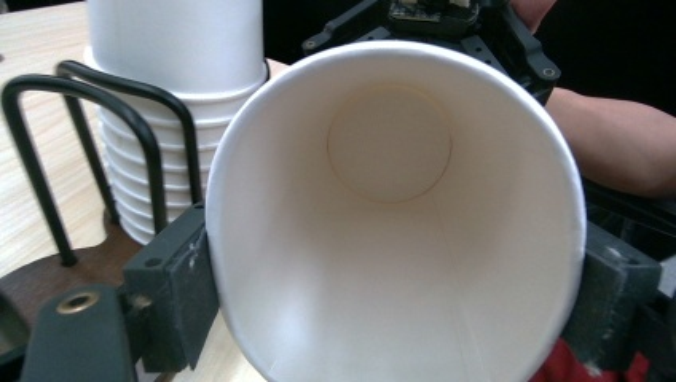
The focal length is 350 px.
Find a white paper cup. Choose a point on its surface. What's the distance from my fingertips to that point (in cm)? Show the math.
Where the fingertips would meet: at (367, 214), depth ~ 11.4 cm
White paper cup: at (391, 239), depth ~ 14.9 cm
Ahead = object depth - fingertip depth = 14.9 - 11.4 = 3.5 cm
Right of the fingertips ~ 1.3 cm
Down from the fingertips ~ 1.3 cm
Straight-line distance = sqrt(ahead**2 + right**2 + down**2) = sqrt(3.5**2 + 1.3**2 + 1.3**2) = 4.0 cm
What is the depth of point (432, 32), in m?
0.193
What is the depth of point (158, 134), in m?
0.170
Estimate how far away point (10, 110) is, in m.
0.143
